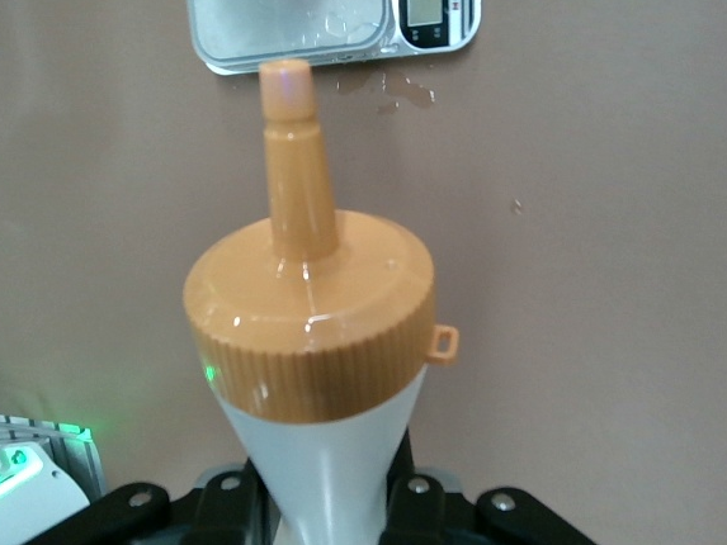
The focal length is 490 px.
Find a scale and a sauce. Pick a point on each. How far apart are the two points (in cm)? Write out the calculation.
Scale: at (330, 18), depth ≈ 31.7 cm
Sauce: at (310, 316), depth ≈ 9.0 cm
Difference across the image ≈ 17.2 cm
Depth difference = 31.7 - 9.0 = 22.7 cm
Straight-line distance = √(difference across the image² + depth difference²) = √(17.2² + 22.7²) = 28.5 cm
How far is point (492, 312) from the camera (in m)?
0.369
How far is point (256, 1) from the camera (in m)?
0.328
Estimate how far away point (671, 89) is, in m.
0.299
